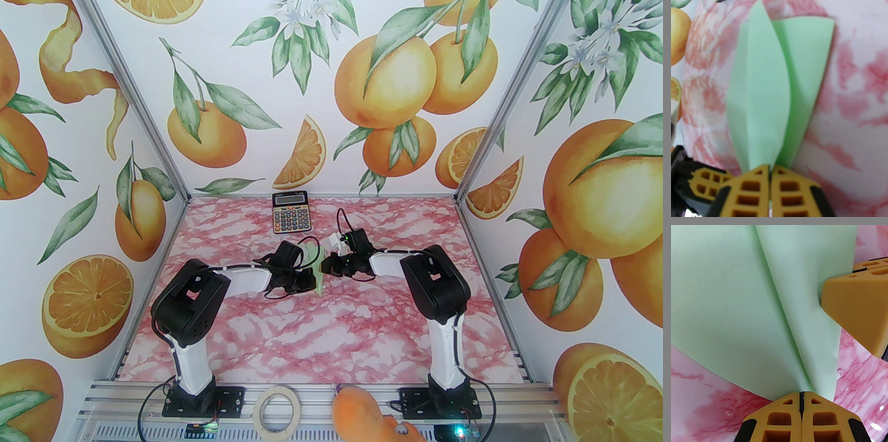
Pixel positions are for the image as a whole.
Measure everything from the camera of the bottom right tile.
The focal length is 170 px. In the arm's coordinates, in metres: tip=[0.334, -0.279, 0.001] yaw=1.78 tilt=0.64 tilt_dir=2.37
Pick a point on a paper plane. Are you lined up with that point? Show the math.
Paper plane: at (720, 274)
Spot straight below the gripper: (791, 393)
Gap right in the image ~ -0.035 m
Gap up in the image ~ 0.066 m
Image right, in the arm's axes = (cos(yaw), sin(yaw)) = (cos(1.78), sin(1.78)) = (-0.208, 0.978)
Image up, in the arm's axes = (-sin(yaw), cos(yaw)) = (-0.978, -0.208)
Move = gap right * image right + gap up * image up = -0.035 * (-0.208, 0.978) + 0.066 * (-0.978, -0.208) = (-0.057, -0.048) m
Target = tip + move = (0.334, -0.279) + (-0.057, -0.048) = (0.277, -0.327) m
Distance to move = sqrt((-0.057)**2 + (-0.048)**2) = 0.075 m
Lined up (within 0.02 m)? 0.075 >= 0.02, so no
